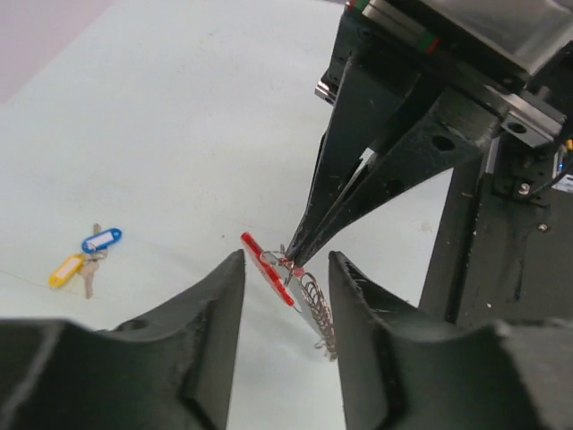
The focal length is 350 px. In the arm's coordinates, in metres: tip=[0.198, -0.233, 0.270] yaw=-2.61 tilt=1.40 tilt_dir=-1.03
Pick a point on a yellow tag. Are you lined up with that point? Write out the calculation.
Yellow tag: pixel (72, 264)
Where the gripper would land if it went straight down: (299, 355)
Gap right in the picture ≈ -0.275 m
Gap up in the picture ≈ 0.104 m
Picture right, in the arm's axes = (cos(yaw), sin(yaw)) = (cos(-2.61), sin(-2.61)) = (-0.862, -0.507)
Picture up, in the arm's axes = (-sin(yaw), cos(yaw)) = (0.507, -0.862)
Move = gap right × picture right + gap up × picture up = -0.275 × (-0.862, -0.507) + 0.104 × (0.507, -0.862) = (0.290, 0.050) m
New position = tip + move = (0.198, -0.233) + (0.290, 0.050) = (0.488, -0.183) m
Distance to move = √(0.290² + 0.050²) = 0.294 m
Lined up (within 0.02 m)? 0.294 ≥ 0.02, so no
